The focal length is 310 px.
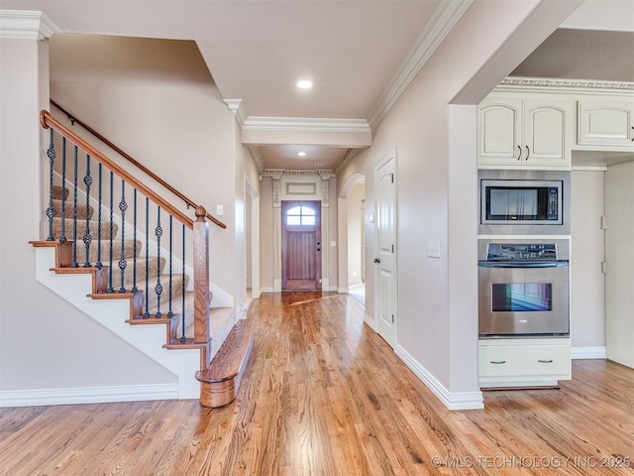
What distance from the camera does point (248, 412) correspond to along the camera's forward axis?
2035mm

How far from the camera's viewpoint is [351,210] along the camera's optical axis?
812 centimetres

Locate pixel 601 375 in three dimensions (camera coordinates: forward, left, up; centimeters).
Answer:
(258, -234, -113)

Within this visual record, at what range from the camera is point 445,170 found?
2123 mm

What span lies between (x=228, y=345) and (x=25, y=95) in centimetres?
236

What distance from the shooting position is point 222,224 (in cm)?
334

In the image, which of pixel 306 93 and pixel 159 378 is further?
pixel 306 93

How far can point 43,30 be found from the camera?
2.18 m

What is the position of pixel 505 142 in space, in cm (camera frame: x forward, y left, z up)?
(225, -136, 69)

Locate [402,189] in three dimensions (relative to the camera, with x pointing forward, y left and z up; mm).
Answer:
(2936, -803, 450)

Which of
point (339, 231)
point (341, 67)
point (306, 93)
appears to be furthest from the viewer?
point (339, 231)

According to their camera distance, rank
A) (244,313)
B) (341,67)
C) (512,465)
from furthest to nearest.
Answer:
1. (244,313)
2. (341,67)
3. (512,465)

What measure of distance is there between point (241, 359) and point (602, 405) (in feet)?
8.35

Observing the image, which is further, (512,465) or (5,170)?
(5,170)

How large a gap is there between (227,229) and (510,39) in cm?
284

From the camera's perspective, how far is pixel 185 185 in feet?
11.1

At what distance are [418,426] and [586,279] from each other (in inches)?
87.8

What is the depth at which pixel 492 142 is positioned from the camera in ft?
7.37

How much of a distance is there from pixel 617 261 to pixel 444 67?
2340 mm

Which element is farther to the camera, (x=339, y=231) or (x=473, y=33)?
(x=339, y=231)

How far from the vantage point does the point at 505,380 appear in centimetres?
231

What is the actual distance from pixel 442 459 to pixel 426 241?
140 cm

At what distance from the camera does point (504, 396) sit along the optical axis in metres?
2.26
